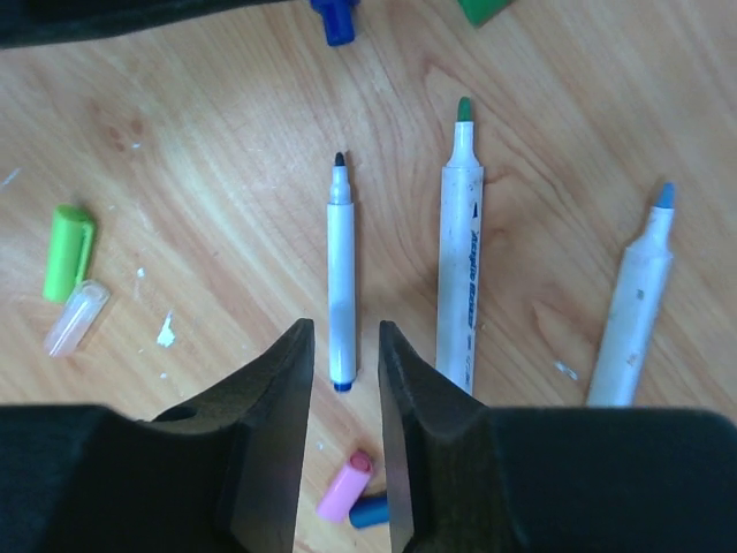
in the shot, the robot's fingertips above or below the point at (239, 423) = above
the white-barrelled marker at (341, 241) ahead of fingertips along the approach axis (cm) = 2.8
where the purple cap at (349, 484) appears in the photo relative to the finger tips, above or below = below
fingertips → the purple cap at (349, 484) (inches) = 2.8
